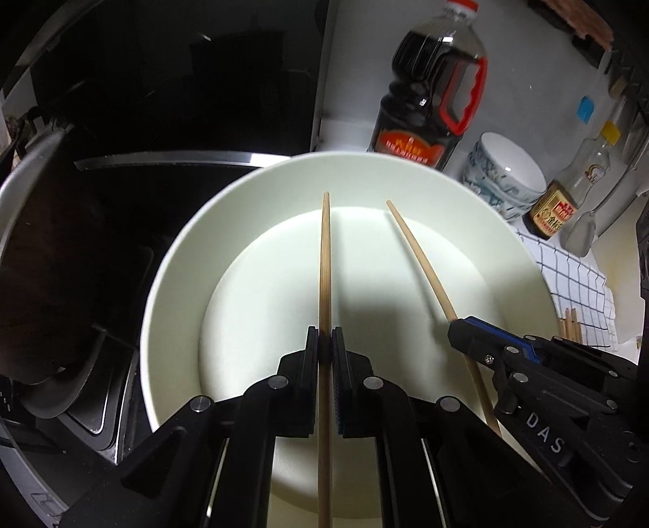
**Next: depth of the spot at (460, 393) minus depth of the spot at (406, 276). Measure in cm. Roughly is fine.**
-5 cm.

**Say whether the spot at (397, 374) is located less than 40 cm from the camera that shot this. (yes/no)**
Yes.

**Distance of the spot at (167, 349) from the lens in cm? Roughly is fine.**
11 cm.

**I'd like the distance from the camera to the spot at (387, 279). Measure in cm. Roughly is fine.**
20 cm.

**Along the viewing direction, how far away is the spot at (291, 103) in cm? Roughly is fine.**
23 cm.

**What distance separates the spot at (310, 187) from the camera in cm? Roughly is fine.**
20 cm.

